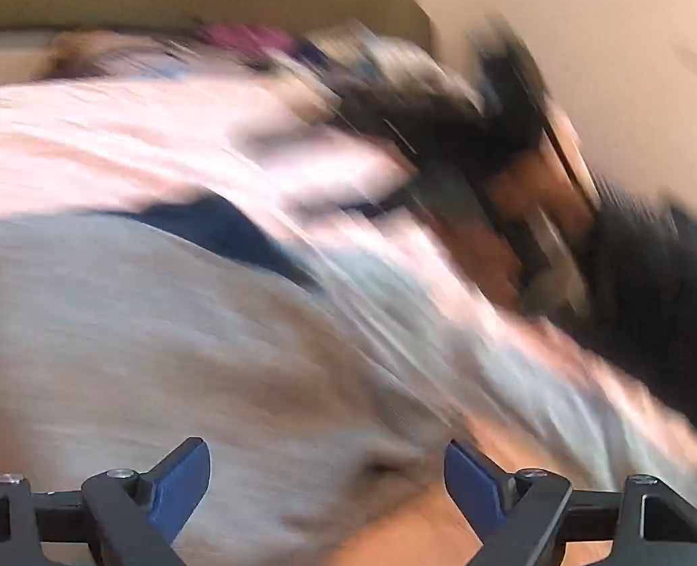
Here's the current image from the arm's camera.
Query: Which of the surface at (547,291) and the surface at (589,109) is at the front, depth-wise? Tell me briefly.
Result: The surface at (547,291), it seems.
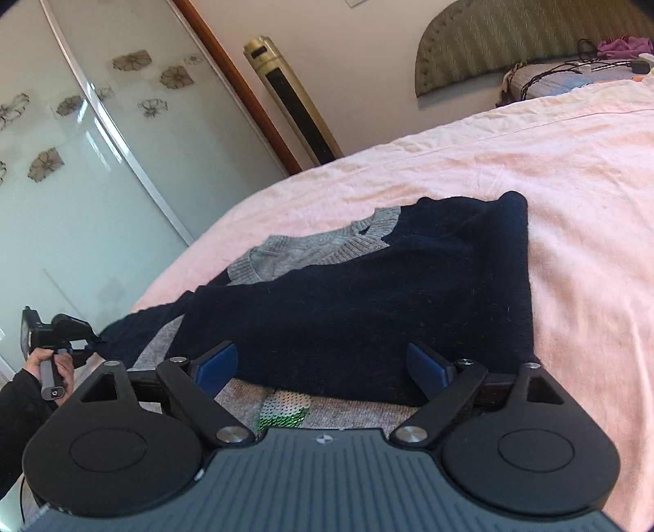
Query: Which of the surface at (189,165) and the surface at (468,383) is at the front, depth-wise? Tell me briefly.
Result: The surface at (468,383), it seems.
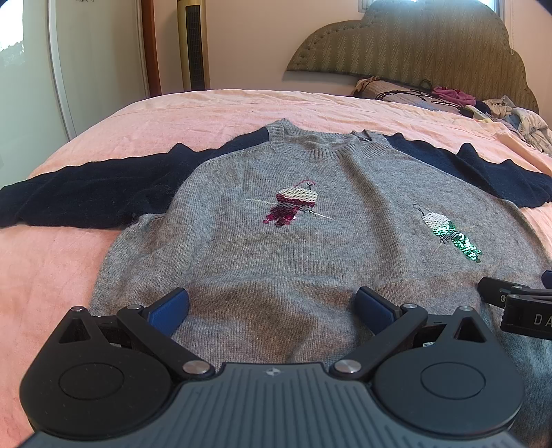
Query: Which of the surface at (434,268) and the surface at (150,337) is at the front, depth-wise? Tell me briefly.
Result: The surface at (150,337), it seems.
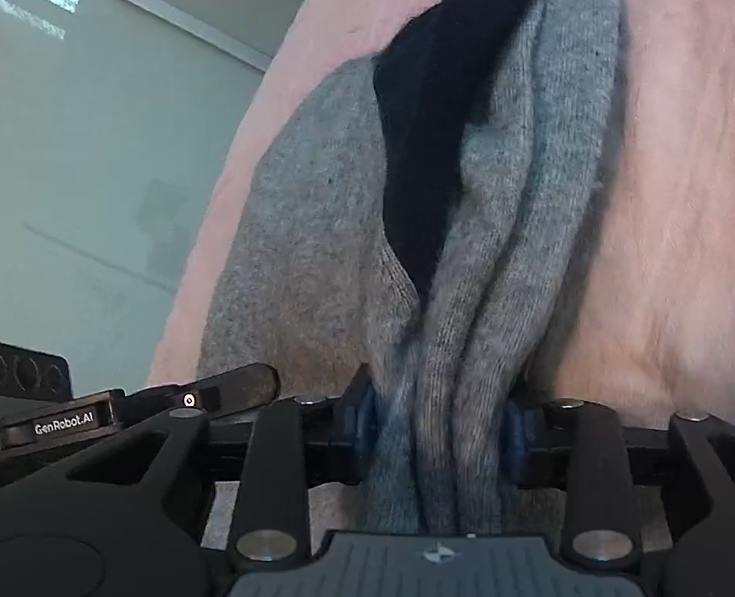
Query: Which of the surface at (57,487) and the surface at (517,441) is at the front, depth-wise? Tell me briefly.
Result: The surface at (57,487), it seems.
